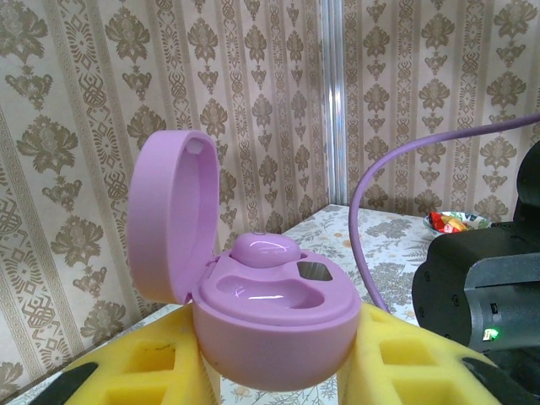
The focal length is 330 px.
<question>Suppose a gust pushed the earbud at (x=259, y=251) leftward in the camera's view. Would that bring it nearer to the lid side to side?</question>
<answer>Yes.</answer>
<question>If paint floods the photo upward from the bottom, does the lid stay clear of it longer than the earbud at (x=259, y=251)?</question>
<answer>Yes.</answer>
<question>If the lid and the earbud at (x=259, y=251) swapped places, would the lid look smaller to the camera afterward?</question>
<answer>Yes.</answer>
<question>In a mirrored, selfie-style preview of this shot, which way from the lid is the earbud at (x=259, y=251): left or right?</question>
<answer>Left.</answer>
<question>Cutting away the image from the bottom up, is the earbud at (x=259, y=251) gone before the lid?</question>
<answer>Yes.</answer>
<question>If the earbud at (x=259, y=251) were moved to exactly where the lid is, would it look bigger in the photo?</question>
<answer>Yes.</answer>
